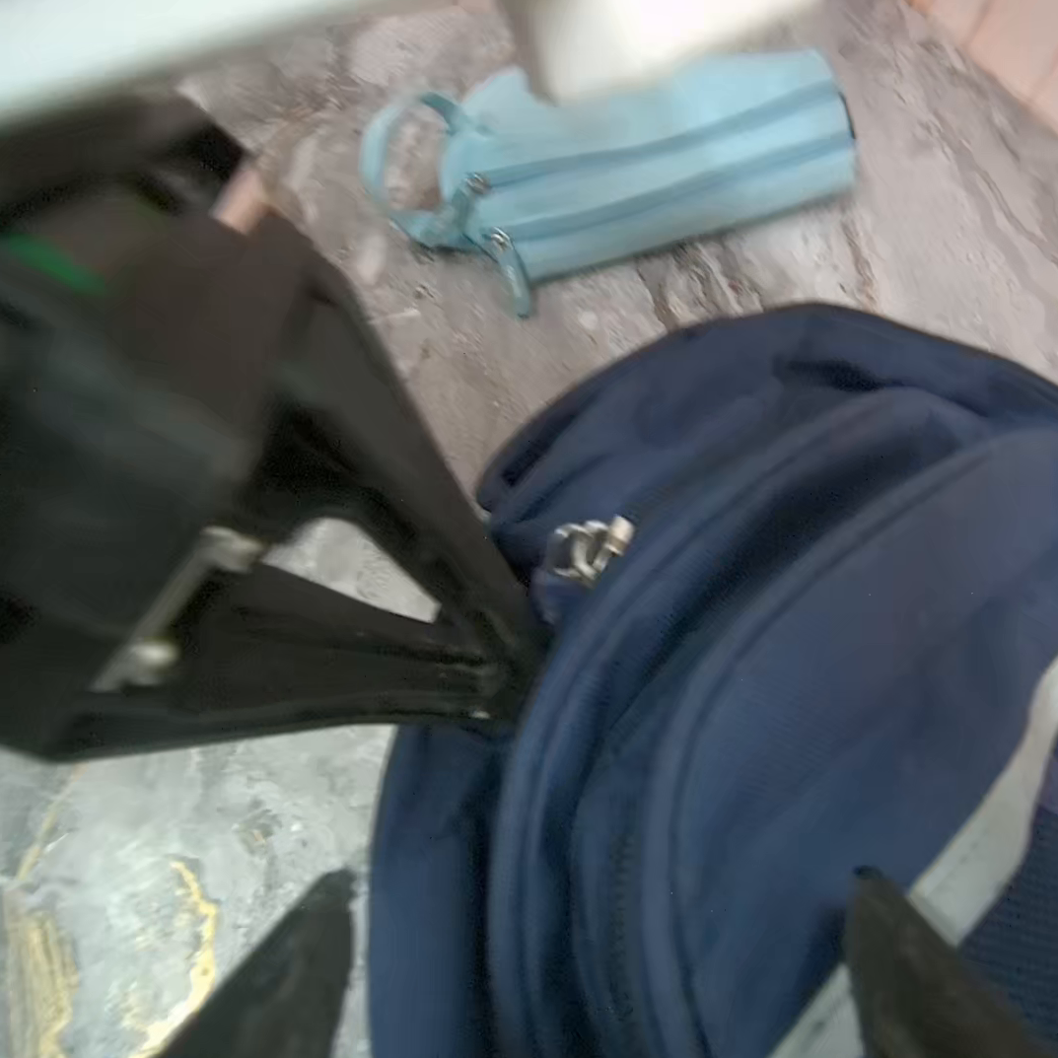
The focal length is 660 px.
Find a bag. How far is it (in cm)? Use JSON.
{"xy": [578, 185], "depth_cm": 31.8}
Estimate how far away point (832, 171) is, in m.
0.37
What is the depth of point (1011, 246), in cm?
39.6
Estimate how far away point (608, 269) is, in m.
0.35
